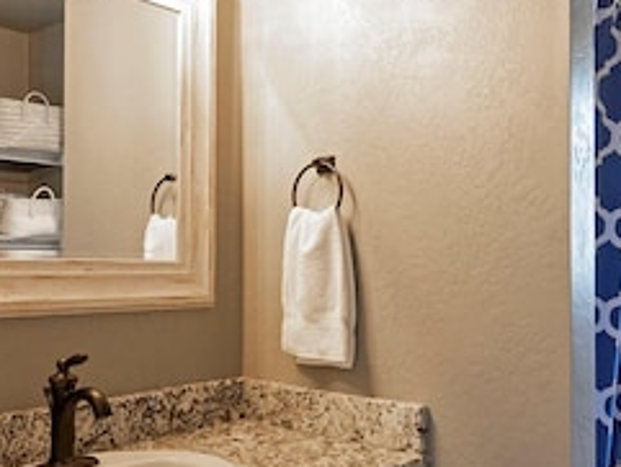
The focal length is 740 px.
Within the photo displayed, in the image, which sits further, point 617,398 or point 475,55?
point 617,398

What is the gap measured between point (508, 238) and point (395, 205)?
277 millimetres

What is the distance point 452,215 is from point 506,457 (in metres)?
0.51

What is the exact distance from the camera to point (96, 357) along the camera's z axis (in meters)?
1.62

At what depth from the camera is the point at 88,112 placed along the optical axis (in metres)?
1.64

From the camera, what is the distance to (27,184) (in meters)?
1.52

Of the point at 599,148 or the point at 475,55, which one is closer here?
the point at 475,55

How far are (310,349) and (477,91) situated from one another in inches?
26.8

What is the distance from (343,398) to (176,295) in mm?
469

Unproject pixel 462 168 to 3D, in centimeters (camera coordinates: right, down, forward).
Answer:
(32, -13, 154)

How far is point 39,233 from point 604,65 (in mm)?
1407

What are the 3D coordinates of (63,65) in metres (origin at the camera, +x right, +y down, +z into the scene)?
(-0.52, -0.35, 1.59)

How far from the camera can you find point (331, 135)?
1.76 meters

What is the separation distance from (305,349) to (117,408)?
442 millimetres

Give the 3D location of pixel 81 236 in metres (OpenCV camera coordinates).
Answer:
(-0.50, 0.01, 1.61)

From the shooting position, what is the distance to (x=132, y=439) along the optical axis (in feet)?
5.38

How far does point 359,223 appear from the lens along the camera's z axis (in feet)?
5.56

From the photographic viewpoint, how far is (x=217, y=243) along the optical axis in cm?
188

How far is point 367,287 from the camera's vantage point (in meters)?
1.68

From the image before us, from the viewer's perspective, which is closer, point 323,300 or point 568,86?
point 568,86

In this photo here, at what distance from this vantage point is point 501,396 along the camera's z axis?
148 cm
